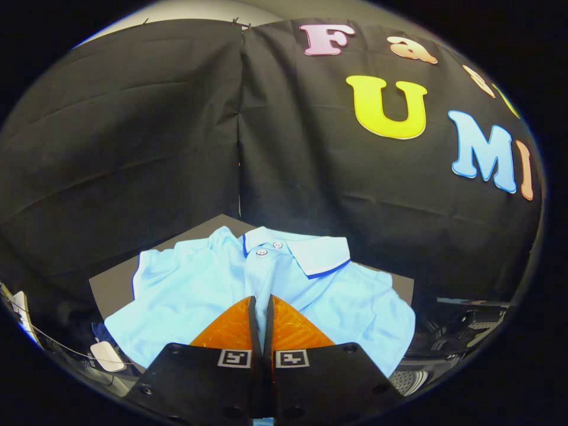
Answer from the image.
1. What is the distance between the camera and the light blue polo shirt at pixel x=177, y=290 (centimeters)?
17.3 cm
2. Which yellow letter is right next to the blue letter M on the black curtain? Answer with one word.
U
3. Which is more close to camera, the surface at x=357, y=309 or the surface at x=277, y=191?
The surface at x=357, y=309
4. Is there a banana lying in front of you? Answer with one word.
No
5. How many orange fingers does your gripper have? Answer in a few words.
Two orange fingers
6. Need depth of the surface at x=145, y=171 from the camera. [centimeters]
57.3 cm
